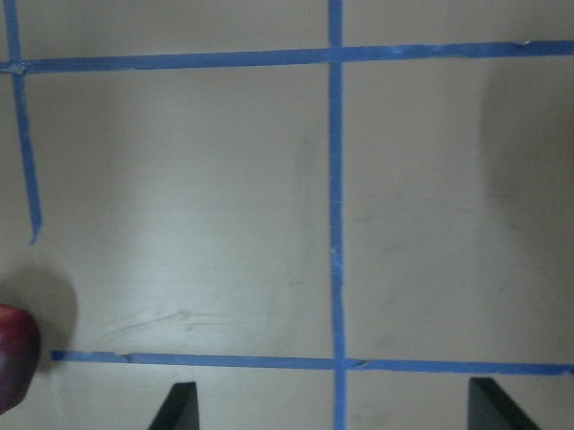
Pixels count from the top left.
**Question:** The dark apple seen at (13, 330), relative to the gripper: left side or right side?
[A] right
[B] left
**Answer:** B

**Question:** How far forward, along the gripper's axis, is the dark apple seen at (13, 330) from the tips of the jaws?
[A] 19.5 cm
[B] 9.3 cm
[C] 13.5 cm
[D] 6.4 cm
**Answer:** A

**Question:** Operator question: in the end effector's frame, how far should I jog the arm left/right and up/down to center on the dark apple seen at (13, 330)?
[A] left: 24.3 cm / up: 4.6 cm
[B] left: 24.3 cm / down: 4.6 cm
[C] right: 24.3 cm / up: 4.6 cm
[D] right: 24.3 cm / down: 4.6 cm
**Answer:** B

